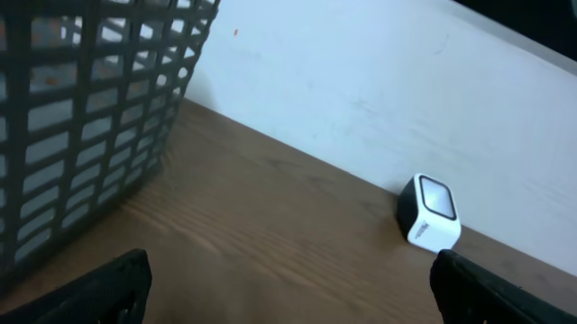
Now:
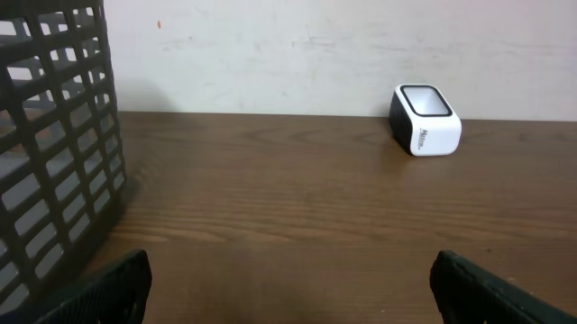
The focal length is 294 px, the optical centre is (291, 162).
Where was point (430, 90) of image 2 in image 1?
[444, 189]
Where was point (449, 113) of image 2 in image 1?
[453, 218]
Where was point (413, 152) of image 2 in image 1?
[409, 239]
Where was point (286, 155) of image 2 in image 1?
[297, 194]
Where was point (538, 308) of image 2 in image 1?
on the gripper
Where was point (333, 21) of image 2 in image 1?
[384, 94]
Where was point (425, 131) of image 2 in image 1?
[426, 225]
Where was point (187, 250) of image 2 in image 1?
[185, 250]
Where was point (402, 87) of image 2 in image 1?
[421, 177]
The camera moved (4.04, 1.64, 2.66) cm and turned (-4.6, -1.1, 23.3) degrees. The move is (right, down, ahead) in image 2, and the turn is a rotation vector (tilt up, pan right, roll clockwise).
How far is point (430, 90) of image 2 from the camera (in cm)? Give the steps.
Same point in image 1: (444, 189)
Lens distortion: small
Corrected for the turn = (444, 189) rotated by (4.6, 1.1, -23.3) degrees = (445, 101)
Parallax in x = 445 - 430 = 15 px
Pixels from centre = 445 - 291 = 154 px
Depth = (focal length * move right - pixels from centre * move ahead) / parallax = (294 * 4.04 - 154 * 2.66) / 15 = (1187.76 - 409.64) / 15 = 778.12 / 15 = 51.9 cm
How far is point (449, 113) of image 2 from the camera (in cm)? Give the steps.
Same point in image 1: (453, 218)
Lens distortion: small
Corrected for the turn = (453, 218) rotated by (4.6, 1.1, -23.3) degrees = (464, 125)
Parallax in x = 464 - 449 = 15 px
Pixels from centre = 464 - 291 = 173 px
Depth = (focal length * move right - pixels from centre * move ahead) / parallax = (294 * 4.04 - 173 * 2.66) / 15 = (1187.76 - 460.18) / 15 = 727.58 / 15 = 48.5 cm
